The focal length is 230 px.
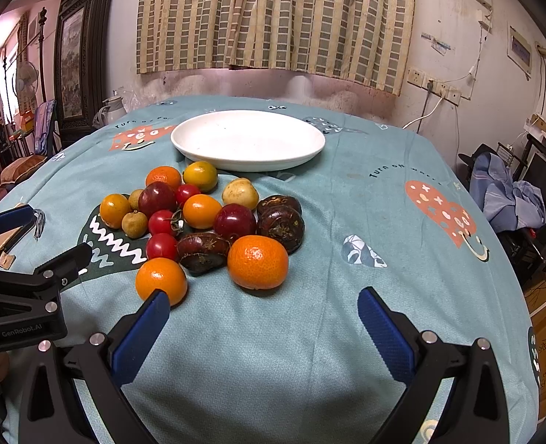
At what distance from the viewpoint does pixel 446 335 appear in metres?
0.13

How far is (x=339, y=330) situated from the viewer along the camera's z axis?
147 mm

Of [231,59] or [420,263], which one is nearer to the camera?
[420,263]

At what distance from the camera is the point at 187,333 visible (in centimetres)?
13.6

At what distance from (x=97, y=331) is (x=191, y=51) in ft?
4.27

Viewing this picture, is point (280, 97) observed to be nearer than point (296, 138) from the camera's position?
No

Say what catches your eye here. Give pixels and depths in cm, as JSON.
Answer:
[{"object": "big mandarin", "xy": [257, 262], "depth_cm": 15.3}, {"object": "plate", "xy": [247, 141], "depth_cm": 38.3}, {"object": "cherry tomatoes", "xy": [162, 222], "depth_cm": 19.0}]

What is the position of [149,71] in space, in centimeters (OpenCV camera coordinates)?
(-71.1, -88.8, 96.7)

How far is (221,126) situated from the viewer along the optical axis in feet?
1.40

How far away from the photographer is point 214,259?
168 millimetres

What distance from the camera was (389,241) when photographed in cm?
22.0

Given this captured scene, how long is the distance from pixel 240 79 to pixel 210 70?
18.6cm

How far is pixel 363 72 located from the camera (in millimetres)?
767

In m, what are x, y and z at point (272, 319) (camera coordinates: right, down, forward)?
(0.000, 0.070, 0.154)

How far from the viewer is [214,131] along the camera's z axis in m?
0.41

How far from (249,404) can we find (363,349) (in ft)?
0.28

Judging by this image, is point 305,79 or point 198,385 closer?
point 198,385

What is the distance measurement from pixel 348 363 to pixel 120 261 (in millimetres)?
206
